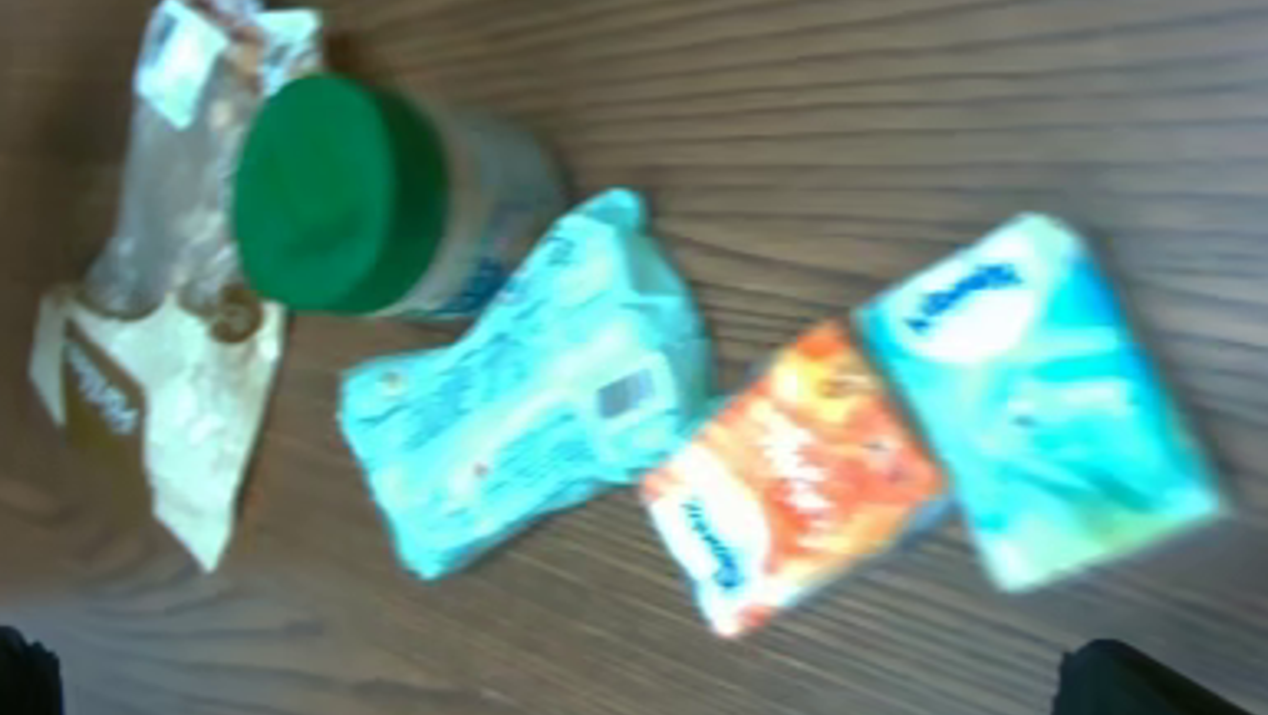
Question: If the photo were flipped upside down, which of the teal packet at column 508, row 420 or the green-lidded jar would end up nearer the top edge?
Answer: The teal packet.

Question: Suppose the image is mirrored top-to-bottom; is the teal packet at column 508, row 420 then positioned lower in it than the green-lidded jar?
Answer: No.

